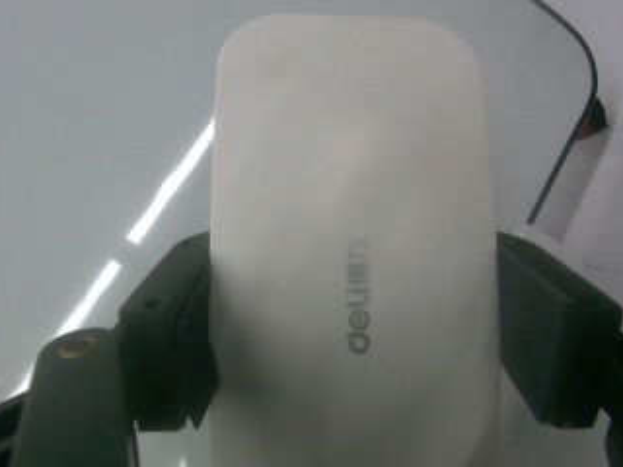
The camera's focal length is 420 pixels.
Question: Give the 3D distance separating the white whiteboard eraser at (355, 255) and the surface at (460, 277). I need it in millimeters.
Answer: Just about 23 mm.

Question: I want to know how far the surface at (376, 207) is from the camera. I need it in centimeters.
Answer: 9.0 cm.

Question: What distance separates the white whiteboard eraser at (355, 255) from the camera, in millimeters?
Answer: 88 mm, roughly.

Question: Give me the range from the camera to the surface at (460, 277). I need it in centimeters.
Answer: I'd say 8.8 cm.

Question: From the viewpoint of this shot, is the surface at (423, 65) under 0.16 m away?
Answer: Yep

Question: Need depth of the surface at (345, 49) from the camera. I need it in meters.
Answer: The camera is 0.096 m from the surface at (345, 49).

